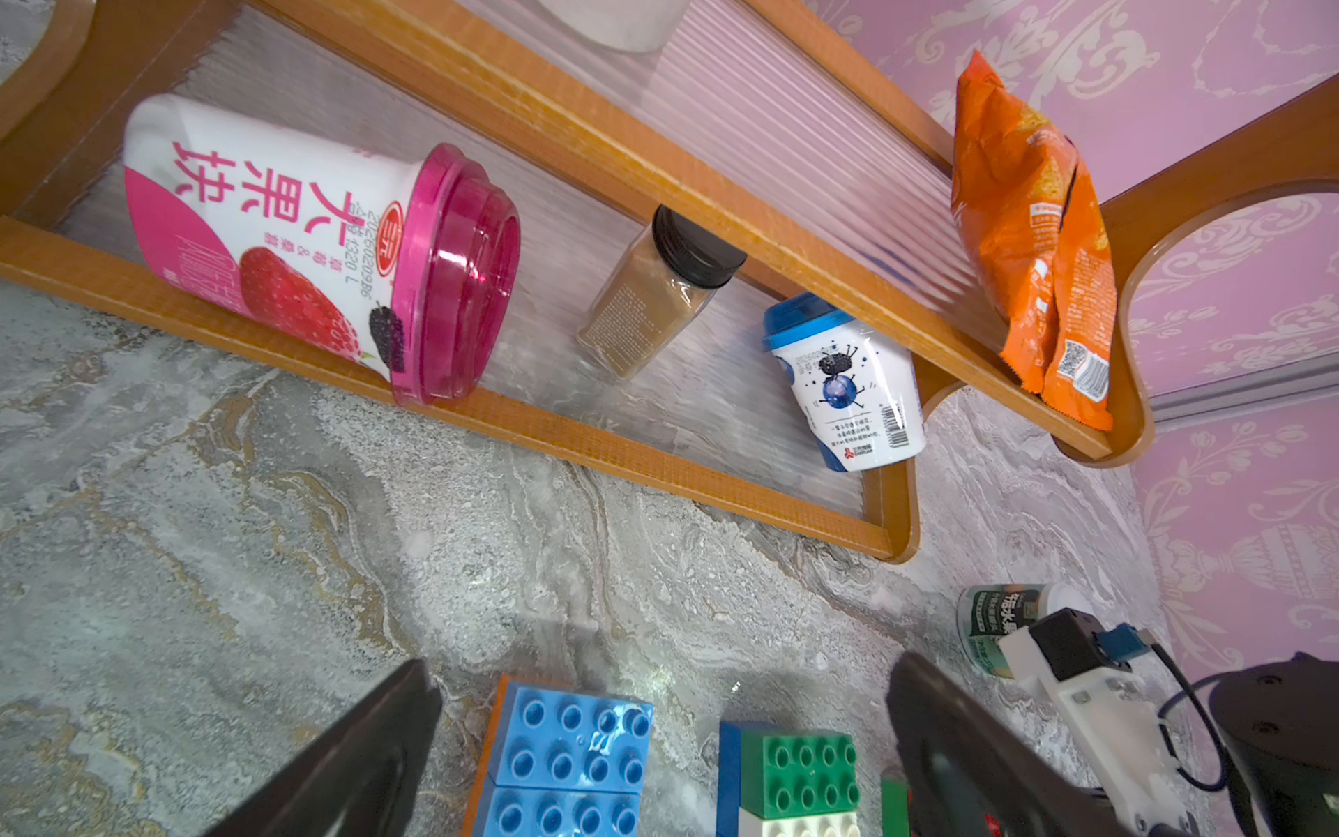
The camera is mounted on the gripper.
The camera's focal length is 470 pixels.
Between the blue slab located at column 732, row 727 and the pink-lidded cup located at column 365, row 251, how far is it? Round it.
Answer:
0.27 m.
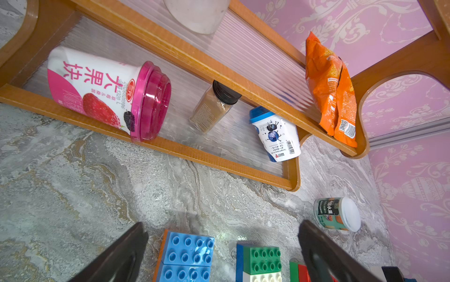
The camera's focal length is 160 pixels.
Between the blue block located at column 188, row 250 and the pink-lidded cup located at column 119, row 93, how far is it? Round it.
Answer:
0.19 m.
